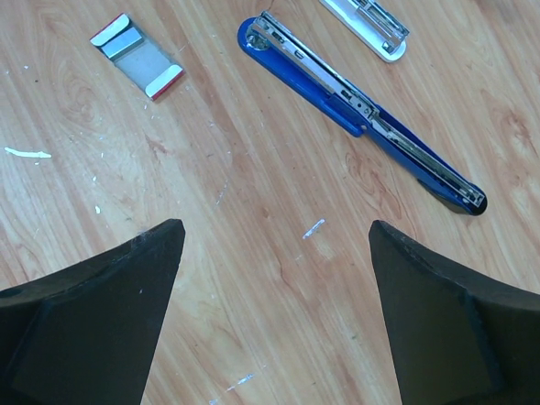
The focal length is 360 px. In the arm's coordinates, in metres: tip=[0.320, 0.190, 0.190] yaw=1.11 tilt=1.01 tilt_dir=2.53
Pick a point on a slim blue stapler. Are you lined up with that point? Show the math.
Slim blue stapler: pixel (263, 38)
Spot straight below the gripper: (238, 229)
Offset right in the image ~ 0.017 m
Offset up in the image ~ 0.171 m
Image right, in the arm's axes = (cos(yaw), sin(yaw)) = (cos(1.11), sin(1.11)) = (0.445, 0.896)
Image up, in the arm's axes = (-sin(yaw), cos(yaw)) = (-0.896, 0.445)
Move = offset right * image right + offset up * image up = 0.017 * (0.445, 0.896) + 0.171 * (-0.896, 0.445) = (-0.146, 0.091) m
Goal = tip + move = (0.320, 0.190) + (-0.146, 0.091) = (0.174, 0.281) m
Distance to move = sqrt((-0.146)**2 + 0.091**2) = 0.172 m
Lined up (within 0.02 m)? 0.172 >= 0.02, so no
